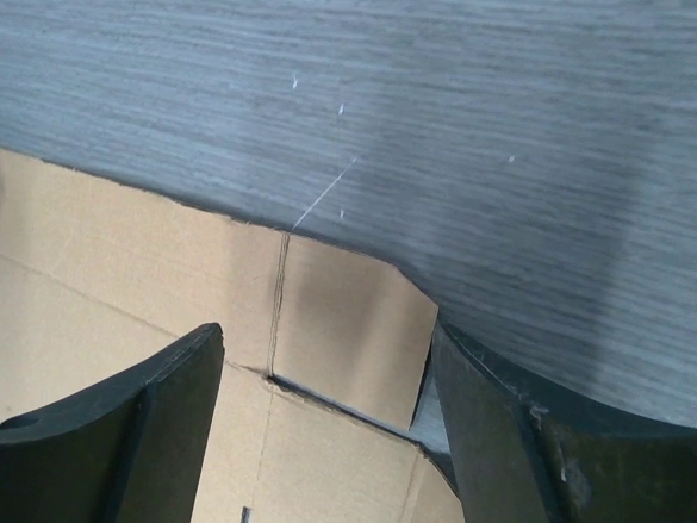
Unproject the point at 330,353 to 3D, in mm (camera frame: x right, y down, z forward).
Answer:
(-7, 33, 169)

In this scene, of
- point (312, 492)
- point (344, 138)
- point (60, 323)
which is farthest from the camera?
point (60, 323)

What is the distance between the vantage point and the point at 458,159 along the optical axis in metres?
0.143

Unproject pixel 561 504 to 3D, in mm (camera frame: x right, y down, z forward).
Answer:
(31, 35, 67)

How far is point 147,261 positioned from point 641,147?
0.610 ft

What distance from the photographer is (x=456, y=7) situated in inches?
5.46

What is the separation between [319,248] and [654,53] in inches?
4.28

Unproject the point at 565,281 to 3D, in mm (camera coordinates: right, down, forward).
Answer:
(61, 6, 134)

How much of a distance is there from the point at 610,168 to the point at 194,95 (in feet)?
0.484

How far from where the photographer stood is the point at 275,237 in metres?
0.174

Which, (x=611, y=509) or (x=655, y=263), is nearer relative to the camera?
(x=611, y=509)

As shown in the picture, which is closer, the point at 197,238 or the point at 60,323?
the point at 197,238

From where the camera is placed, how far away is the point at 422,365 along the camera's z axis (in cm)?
15.4

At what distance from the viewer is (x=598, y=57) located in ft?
0.411

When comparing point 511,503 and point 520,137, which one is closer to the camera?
point 511,503

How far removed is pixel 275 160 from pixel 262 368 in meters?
0.080

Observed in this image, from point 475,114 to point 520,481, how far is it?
10.0 cm

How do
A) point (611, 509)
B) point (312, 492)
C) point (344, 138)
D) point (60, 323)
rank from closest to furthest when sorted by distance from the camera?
point (611, 509) < point (344, 138) < point (312, 492) < point (60, 323)

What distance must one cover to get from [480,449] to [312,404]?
0.085m

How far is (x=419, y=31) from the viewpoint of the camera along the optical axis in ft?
0.471

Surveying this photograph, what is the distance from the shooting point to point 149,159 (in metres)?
0.197

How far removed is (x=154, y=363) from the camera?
105 mm

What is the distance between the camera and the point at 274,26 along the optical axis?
16.5 centimetres
